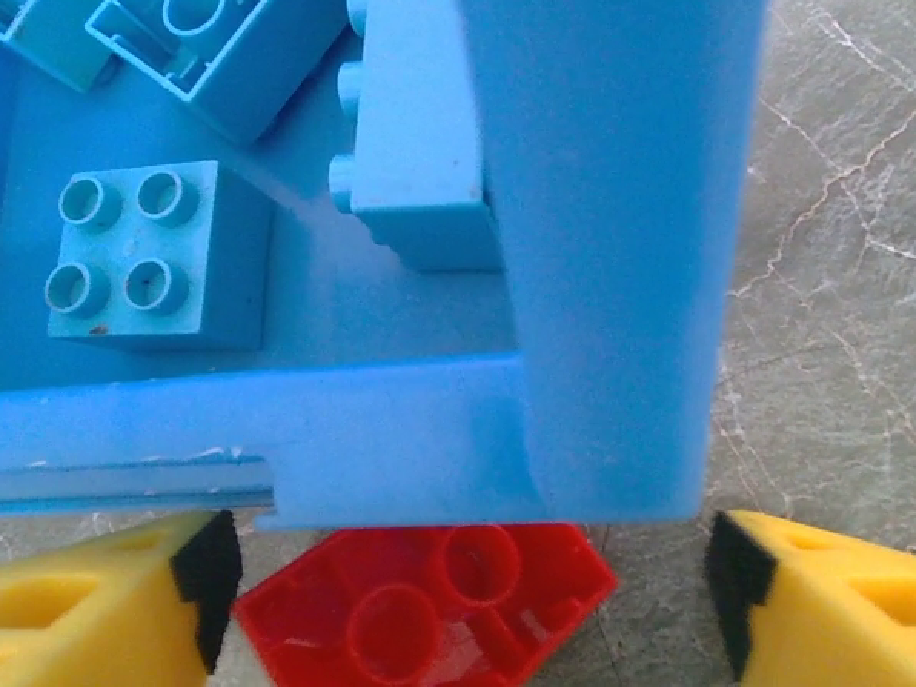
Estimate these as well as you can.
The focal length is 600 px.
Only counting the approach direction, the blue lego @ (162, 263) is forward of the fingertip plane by 2.5 cm.
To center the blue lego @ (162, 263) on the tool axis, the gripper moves 5.2 cm left and 3.6 cm up.
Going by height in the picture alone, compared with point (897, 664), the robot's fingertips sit higher.
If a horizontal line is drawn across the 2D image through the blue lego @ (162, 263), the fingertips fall below it.
